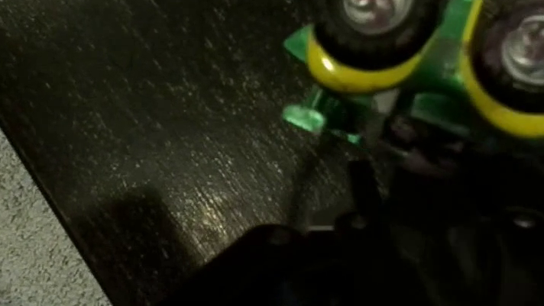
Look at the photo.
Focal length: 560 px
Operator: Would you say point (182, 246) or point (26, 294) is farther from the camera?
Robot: Point (26, 294)
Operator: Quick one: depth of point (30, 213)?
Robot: 70.5 cm
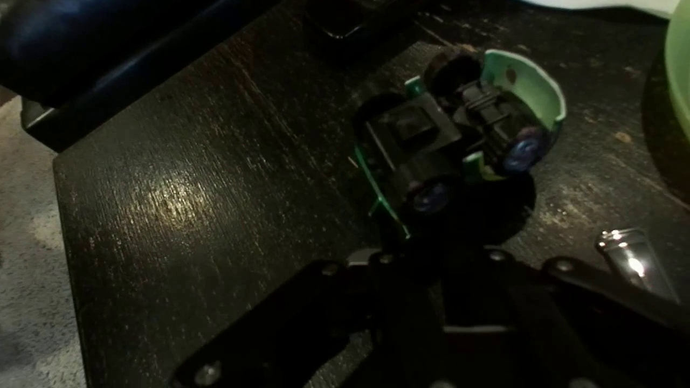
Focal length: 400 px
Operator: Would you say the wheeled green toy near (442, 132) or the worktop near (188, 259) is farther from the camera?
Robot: The worktop
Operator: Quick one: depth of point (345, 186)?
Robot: 20.7 cm
